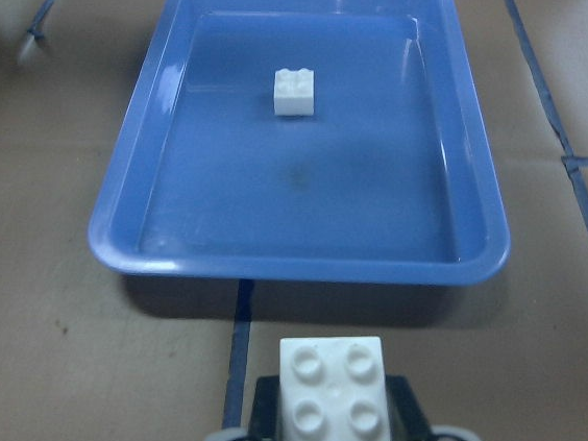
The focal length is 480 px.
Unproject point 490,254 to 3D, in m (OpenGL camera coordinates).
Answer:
(0.116, -0.020, -0.285)

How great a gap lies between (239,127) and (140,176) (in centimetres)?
9.1

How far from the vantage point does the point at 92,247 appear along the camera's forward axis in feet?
0.959

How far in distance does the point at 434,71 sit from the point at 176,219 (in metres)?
0.254

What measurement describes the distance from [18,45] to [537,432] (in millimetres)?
530

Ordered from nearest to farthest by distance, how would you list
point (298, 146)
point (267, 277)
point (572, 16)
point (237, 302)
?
point (267, 277), point (237, 302), point (298, 146), point (572, 16)

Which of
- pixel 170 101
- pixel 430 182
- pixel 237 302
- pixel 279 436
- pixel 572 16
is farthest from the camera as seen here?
pixel 572 16

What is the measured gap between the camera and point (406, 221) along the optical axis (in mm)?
338

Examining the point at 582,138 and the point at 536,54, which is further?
the point at 536,54

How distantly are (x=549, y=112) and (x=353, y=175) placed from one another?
0.181 metres

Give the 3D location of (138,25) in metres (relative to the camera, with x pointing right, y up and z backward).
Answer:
(-0.154, 0.192, -0.483)

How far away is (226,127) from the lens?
39.6 cm

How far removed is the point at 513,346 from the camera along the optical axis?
28.4cm

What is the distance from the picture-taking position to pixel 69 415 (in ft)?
0.873

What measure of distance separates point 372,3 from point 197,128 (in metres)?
0.223

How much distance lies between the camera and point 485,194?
0.311 meters

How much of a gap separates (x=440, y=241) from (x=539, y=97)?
0.598ft

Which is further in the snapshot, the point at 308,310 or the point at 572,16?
the point at 572,16

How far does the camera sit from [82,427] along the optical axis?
0.262 m

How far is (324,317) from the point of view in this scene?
297mm

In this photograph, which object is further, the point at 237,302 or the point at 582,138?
the point at 582,138

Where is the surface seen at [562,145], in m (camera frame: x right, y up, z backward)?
(0.211, 0.059, -0.381)

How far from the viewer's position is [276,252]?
0.326 m
